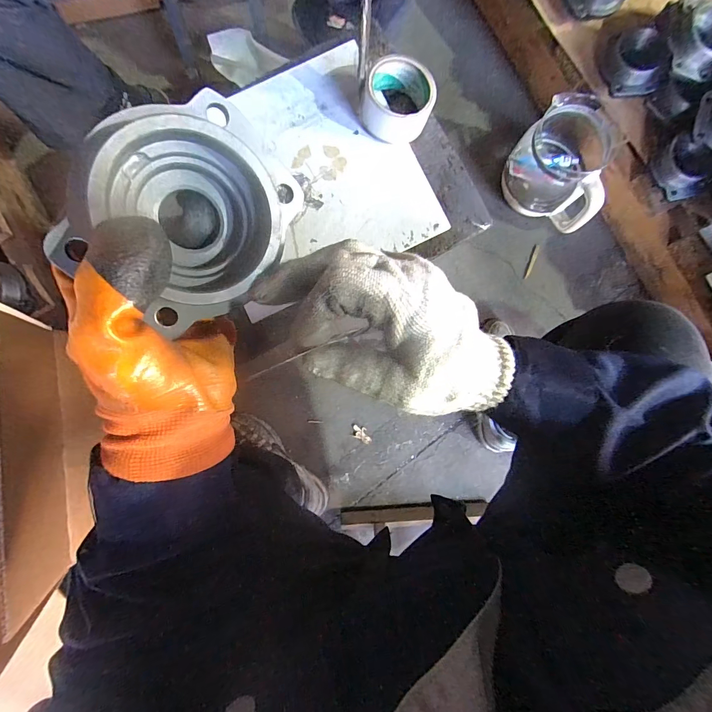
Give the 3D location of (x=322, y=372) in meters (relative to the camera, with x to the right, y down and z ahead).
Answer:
(-0.018, 0.009, 0.198)

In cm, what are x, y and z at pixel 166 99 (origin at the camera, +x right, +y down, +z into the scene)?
(-39.5, -53.3, 75.5)

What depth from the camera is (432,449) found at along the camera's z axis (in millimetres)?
782

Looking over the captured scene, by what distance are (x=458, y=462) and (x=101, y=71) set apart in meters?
0.929

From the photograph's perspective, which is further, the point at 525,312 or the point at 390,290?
the point at 525,312

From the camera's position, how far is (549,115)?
66.2 cm

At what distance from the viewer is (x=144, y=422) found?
7.10 inches

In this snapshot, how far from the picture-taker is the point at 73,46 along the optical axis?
492 mm

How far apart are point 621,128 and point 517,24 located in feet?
1.056

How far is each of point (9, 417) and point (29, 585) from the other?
0.143 metres

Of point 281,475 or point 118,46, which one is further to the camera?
point 118,46

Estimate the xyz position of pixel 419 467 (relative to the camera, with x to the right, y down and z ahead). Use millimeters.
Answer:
(138, 241, 785)

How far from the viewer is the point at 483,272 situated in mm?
820

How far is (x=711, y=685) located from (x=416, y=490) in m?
0.668

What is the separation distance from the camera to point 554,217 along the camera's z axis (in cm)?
79.0

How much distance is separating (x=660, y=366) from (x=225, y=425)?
0.282 metres

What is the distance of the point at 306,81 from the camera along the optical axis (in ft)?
1.693

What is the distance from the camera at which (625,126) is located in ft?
2.348

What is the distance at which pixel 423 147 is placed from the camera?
517 mm

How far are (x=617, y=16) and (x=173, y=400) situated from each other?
1018 mm

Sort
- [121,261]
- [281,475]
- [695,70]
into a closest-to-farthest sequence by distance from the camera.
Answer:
[121,261] → [281,475] → [695,70]

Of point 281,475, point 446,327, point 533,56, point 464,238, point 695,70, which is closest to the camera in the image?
point 446,327

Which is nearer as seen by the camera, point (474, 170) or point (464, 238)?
point (464, 238)
